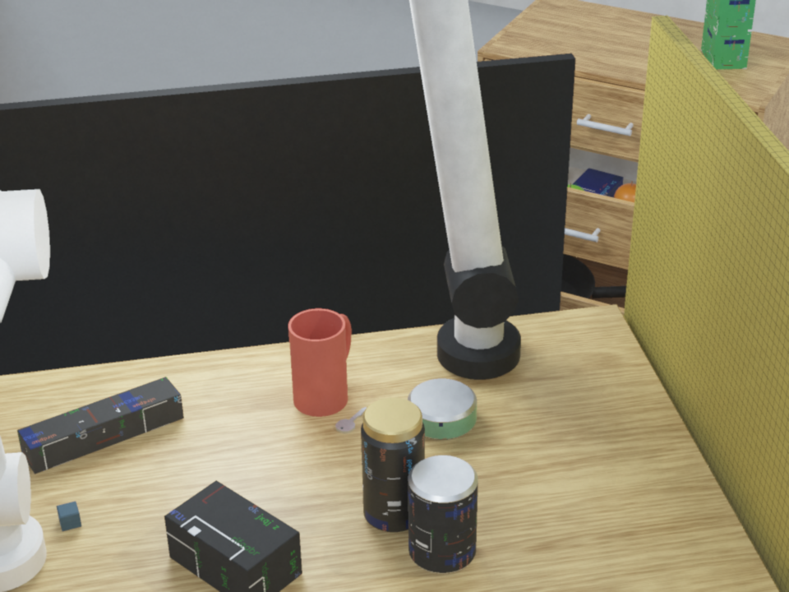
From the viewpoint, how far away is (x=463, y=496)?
1.48 metres

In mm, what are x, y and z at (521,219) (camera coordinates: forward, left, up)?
(2196, -196, 119)

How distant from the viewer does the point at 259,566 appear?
1.47 metres

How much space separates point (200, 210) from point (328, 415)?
0.47 m

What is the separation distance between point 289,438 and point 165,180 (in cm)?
50.9

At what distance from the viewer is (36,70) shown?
172.50 inches

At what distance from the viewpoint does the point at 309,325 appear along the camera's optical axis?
69.39 inches

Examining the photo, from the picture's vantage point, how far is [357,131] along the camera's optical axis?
2.06 metres

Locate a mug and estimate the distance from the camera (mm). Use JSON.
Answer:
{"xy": [320, 361], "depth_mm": 1715}

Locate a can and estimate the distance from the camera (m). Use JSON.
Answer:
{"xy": [442, 514], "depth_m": 1.480}

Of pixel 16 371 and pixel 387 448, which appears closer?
pixel 387 448

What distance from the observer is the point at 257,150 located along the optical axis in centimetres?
204.9

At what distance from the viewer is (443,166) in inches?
66.12

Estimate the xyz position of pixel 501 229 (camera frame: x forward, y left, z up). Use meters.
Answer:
(2.200, -0.166, 0.102)

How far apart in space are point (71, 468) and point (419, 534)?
17.67 inches

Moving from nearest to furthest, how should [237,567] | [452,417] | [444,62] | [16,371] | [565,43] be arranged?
[237,567]
[444,62]
[452,417]
[16,371]
[565,43]

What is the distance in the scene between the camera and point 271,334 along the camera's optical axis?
7.310 feet

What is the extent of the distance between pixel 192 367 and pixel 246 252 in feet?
1.09

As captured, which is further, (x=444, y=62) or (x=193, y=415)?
(x=193, y=415)
